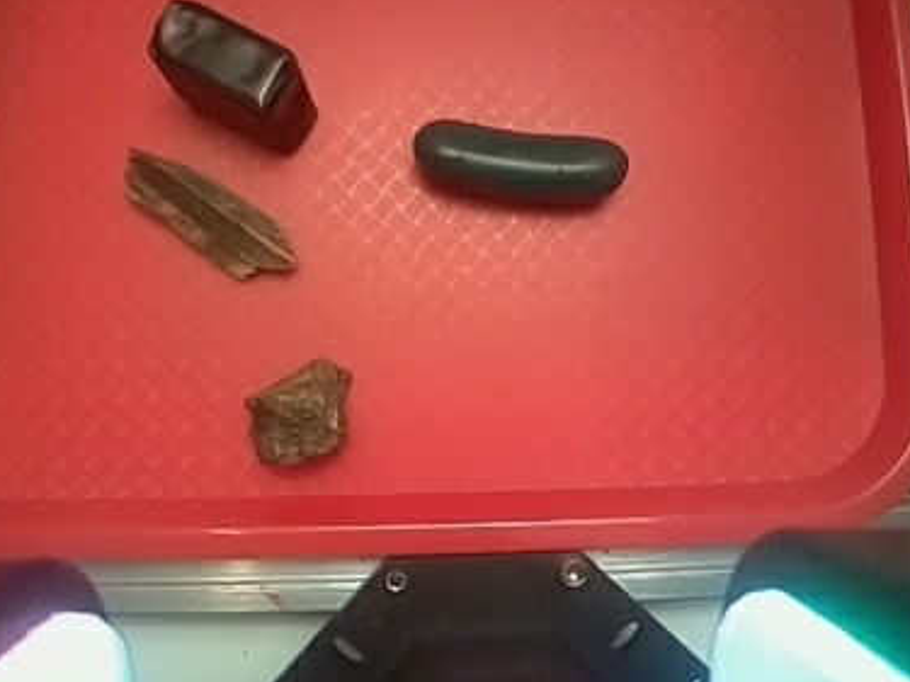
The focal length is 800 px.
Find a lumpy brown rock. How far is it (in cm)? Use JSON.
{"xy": [302, 413], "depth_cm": 26.9}
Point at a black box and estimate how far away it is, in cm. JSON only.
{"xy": [234, 74], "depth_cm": 25.9}
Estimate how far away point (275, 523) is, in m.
0.274
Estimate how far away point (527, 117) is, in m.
0.296
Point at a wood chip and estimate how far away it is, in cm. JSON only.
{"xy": [209, 212], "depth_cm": 28.6}
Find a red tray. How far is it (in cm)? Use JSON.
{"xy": [675, 10], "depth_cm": 29.9}
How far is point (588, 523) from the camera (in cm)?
27.0
